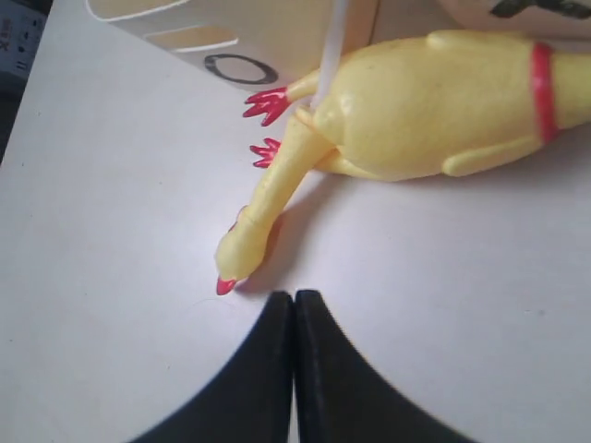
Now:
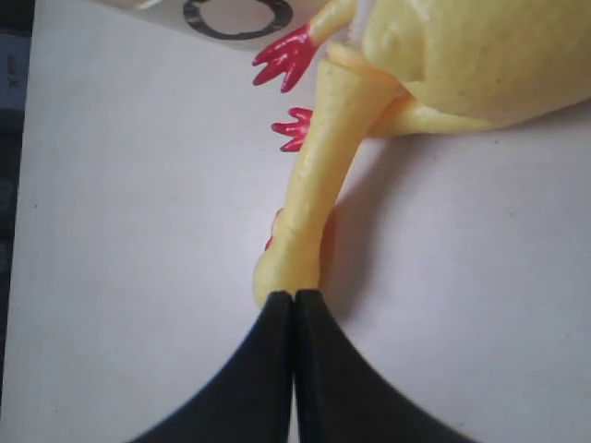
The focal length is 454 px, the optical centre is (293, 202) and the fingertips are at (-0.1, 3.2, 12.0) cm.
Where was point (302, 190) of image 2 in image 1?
[264, 195]
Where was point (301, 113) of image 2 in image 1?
[272, 142]
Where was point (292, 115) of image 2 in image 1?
[265, 143]
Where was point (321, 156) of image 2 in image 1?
[281, 175]
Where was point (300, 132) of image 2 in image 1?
[269, 155]
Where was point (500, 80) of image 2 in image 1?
[382, 156]
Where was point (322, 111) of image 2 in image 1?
[286, 147]
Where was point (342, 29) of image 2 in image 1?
[308, 96]
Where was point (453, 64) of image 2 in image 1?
[359, 142]
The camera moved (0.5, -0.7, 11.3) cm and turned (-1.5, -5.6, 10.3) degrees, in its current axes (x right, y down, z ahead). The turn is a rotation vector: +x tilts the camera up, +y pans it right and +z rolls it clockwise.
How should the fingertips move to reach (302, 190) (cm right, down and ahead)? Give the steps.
Same point in image 1: (264, 195)
Lens distortion: small
Without the rotation = (264, 195) rotated by (1.5, 5.6, -10.3) degrees = (306, 184)
Disparity in y = 184 - 190 = -6 px, too small to triangulate
Depth ≈ 22.1 cm
Right of the camera = (x - centre x) × depth / focal length = (302 - 293) × 22.1 / 454 = 0.4 cm
Down from the camera = (y - centre y) × depth / focal length = (190 - 202) × 22.1 / 454 = -0.6 cm
From the fingertips = (right, down, depth) - fingertips = (0.4, -0.6, 22.1) - (-0.1, 3.2, 12.0) = (0.5, -3.8, 10.1) cm
Would the fingertips close on that exact spot? no
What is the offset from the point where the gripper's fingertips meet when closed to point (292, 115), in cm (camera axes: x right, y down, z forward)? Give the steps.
Same point in image 1: (265, 143)
Lens distortion: small
Without the rotation = (265, 143) rotated by (1.5, 5.6, -10.3) degrees = (298, 133)
Disparity in y = 133 - 115 = 18 px
Pixels from centre = 133 - 202 = -69 px
Depth = (focal length × move down - pixels from centre × move ahead) / disparity = (454 × (-0.7) - (-69) × 11.3) / 18 = (-317.8 - (-779.7)) / 18 = 461.9 / 18 = 25.7 cm
Right of the camera = (x - centre x) × depth / focal length = (292 - 293) × 25.7 / 454 = -0.1 cm
Down from the camera = (y - centre y) × depth / focal length = (115 - 202) × 25.7 / 454 = -4.9 cm
From the fingertips = (right, down, depth) - fingertips = (-0.1, -4.9, 25.7) - (-0.1, 3.2, 12.0) = (0.0, -8.1, 13.7) cm
Would the fingertips close on that exact spot? no
